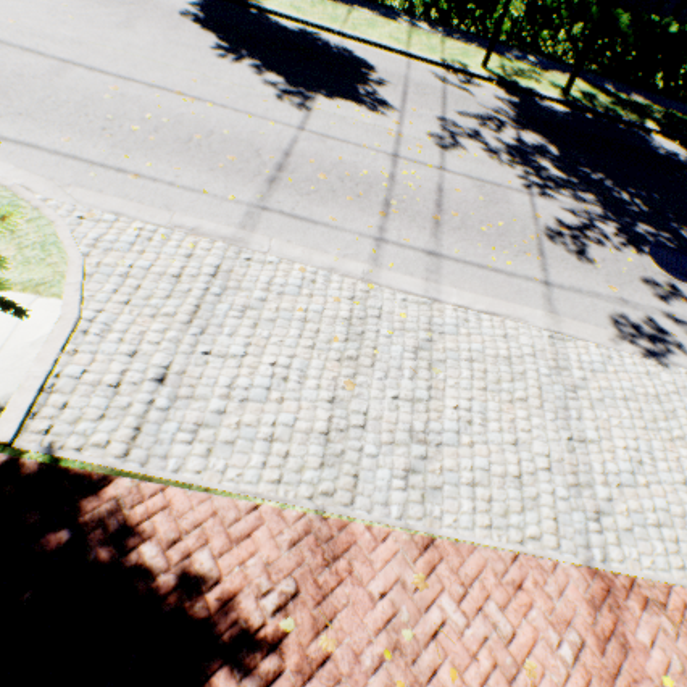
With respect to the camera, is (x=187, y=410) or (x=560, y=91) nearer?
(x=187, y=410)

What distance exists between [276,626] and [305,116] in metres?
8.68

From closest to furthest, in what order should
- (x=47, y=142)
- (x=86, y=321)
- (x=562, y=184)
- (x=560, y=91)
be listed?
(x=86, y=321) < (x=47, y=142) < (x=562, y=184) < (x=560, y=91)

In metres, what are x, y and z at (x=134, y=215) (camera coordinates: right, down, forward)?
(-2.73, -1.69, 6.97)

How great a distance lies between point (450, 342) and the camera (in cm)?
653

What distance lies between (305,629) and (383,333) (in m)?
3.43

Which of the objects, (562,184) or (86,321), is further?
(562,184)

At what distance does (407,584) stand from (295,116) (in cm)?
836

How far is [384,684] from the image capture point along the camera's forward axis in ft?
12.6

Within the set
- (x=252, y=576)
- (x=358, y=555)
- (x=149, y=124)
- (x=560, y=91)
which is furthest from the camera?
(x=560, y=91)

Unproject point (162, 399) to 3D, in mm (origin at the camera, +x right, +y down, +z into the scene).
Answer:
(-1780, 548, 5250)

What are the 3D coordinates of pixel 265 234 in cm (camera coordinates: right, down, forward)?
(-106, -152, 723)

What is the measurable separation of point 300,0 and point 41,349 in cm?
1275

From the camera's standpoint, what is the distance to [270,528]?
4.61m

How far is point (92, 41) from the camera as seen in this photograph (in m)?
9.98

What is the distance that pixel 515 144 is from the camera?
435 inches

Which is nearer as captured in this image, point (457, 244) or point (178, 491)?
point (178, 491)

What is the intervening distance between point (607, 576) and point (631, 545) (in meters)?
0.51

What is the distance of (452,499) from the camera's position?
16.9ft

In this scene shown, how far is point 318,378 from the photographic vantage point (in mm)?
5760

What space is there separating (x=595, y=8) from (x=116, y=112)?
45.1 feet

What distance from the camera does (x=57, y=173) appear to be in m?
7.22

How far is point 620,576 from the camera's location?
495cm
